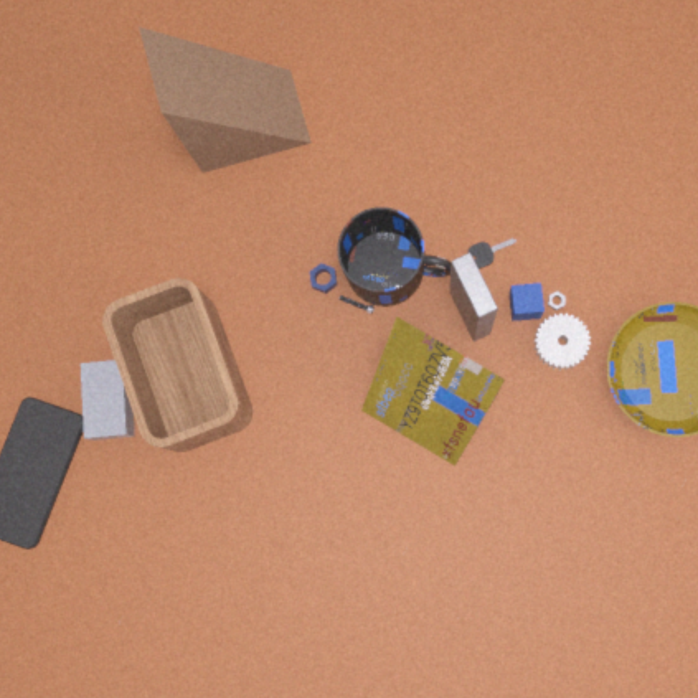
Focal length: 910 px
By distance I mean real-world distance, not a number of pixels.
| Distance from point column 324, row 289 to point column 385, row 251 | 8 centimeters |
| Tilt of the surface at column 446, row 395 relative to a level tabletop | 58 deg |
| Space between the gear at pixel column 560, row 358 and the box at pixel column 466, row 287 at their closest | 4 centimeters |
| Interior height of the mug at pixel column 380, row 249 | 7 centimeters |
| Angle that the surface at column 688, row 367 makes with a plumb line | 90 deg |
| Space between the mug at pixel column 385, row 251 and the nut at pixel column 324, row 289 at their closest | 1 centimeter |
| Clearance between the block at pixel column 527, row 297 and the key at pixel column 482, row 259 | 4 centimeters |
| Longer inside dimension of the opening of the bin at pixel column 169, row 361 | 13 centimeters |
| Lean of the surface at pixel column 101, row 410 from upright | 90 deg |
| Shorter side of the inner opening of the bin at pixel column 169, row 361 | 8 centimeters |
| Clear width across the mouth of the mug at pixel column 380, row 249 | 8 centimeters |
